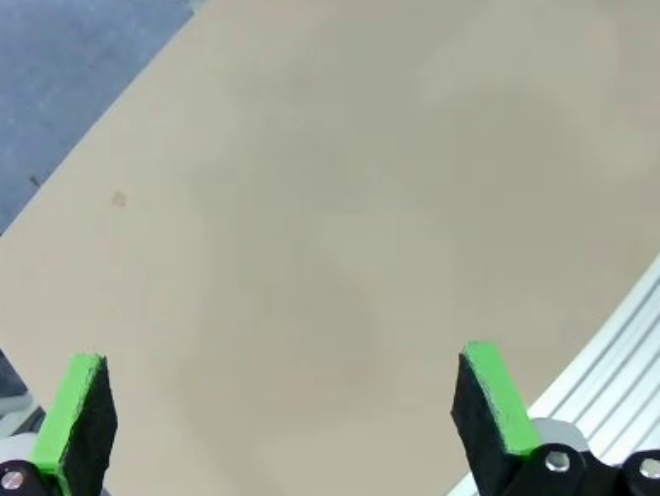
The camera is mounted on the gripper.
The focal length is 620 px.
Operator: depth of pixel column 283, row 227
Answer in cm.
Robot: 67.1
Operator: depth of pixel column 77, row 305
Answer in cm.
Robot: 70.8
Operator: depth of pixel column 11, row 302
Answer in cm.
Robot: 72.8
